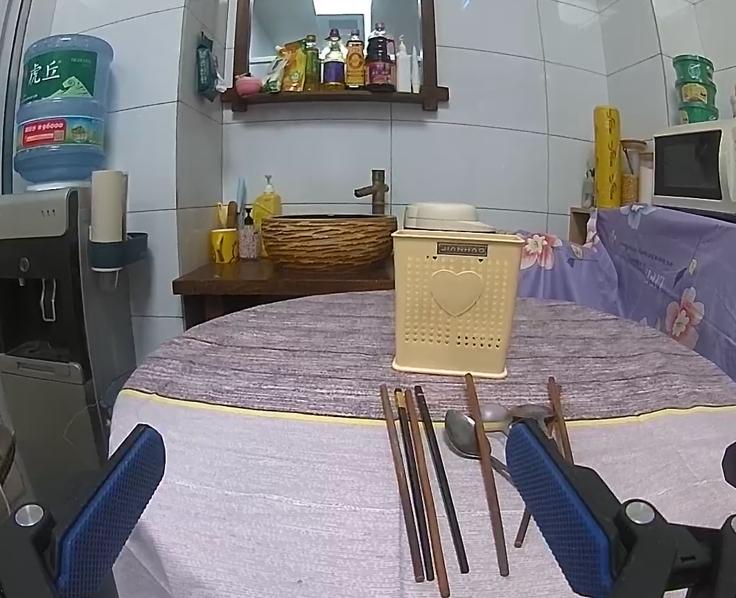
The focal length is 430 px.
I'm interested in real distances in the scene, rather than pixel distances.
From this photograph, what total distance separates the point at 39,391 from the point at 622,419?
3.868 feet

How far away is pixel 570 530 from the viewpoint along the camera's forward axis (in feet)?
0.232

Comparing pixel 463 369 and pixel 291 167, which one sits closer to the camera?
pixel 463 369

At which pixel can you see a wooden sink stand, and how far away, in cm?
[288, 280], 102.6 cm

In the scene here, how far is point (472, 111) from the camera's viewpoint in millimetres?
1382

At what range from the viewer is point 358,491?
0.889 feet

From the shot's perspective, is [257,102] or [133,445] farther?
[257,102]

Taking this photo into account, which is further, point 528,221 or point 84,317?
point 528,221

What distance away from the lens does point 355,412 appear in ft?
1.259

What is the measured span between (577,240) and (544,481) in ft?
5.195

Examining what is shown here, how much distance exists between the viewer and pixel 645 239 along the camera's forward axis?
101.2cm

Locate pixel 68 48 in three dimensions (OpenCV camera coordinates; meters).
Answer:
(-0.703, -0.613, 0.699)

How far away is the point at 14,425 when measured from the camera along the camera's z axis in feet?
2.750

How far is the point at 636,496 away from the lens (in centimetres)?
23.9

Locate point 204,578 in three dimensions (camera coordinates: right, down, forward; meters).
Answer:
(-0.087, 0.154, 0.183)

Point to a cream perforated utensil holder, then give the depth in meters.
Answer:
[450, 305], 0.450 meters

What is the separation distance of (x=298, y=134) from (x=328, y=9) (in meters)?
0.503

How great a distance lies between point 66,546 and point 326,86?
1430 mm

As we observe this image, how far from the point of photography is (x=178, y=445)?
0.309 m

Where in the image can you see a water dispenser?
(57, 282)
